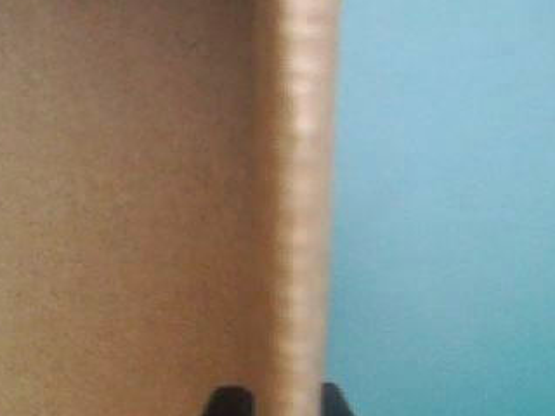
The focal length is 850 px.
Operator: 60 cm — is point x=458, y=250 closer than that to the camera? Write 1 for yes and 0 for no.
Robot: 1
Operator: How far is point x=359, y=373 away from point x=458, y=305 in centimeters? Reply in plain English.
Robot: A straight line from point x=359, y=373 to point x=458, y=305 would be 3.5 cm long.
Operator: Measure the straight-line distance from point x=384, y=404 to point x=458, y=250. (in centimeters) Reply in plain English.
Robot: Measured in 3D, the distance from point x=384, y=404 to point x=458, y=250 is 5.1 cm.
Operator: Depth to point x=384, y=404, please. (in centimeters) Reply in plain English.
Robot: The z-distance from the camera to point x=384, y=404 is 25.3 cm.
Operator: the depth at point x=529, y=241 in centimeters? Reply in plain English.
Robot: The camera is separated from point x=529, y=241 by 25.5 cm.
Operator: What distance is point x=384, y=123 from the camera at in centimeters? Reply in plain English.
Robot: The camera sees point x=384, y=123 at a depth of 24.9 cm.
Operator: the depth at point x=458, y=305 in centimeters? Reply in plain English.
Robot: In this image, the depth of point x=458, y=305 is roughly 25.4 cm.
